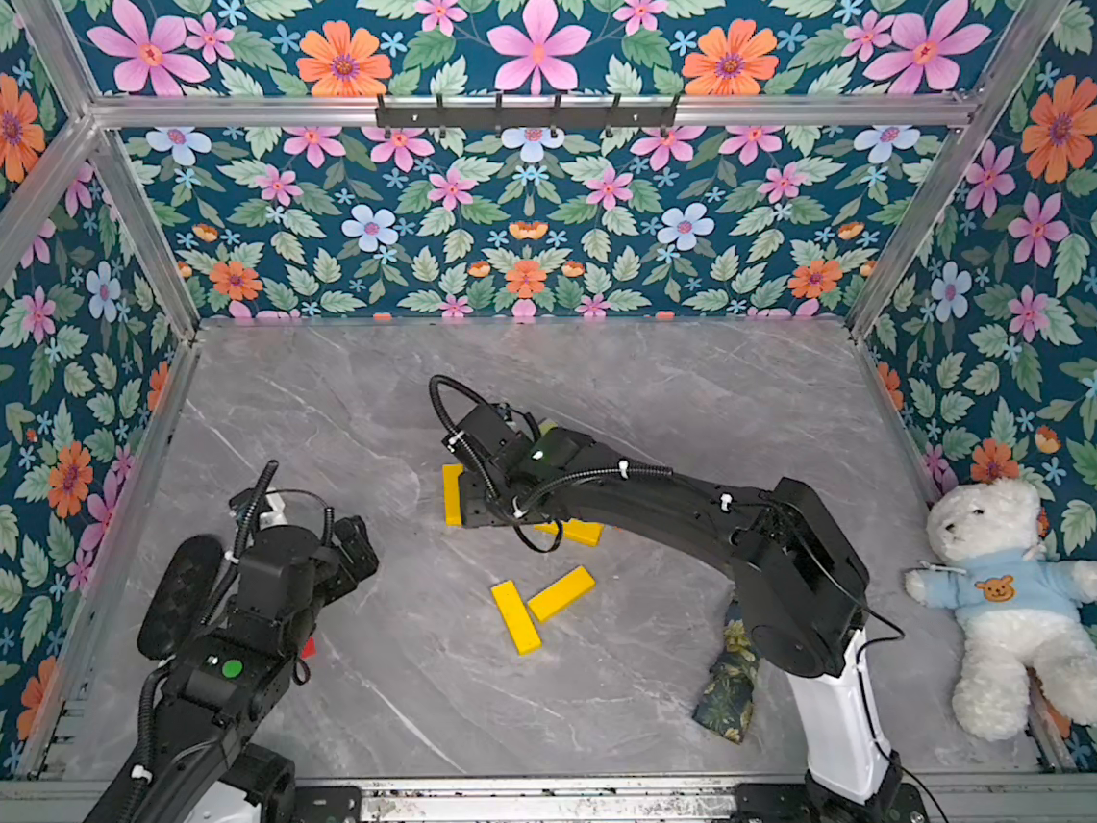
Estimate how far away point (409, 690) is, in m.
0.846
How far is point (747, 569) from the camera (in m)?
0.500
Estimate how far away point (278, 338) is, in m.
1.211
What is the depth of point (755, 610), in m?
0.517
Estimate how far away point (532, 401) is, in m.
1.126
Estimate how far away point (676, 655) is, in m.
0.870
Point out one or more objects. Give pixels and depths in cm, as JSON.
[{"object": "camouflage cloth pouch", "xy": [724, 704], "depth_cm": 80.5}]
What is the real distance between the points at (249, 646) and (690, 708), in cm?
51.8
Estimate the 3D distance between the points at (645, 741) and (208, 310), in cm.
97.9
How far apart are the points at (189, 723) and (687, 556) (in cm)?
40.5
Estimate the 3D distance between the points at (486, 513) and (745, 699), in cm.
36.7
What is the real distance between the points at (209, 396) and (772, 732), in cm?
92.4
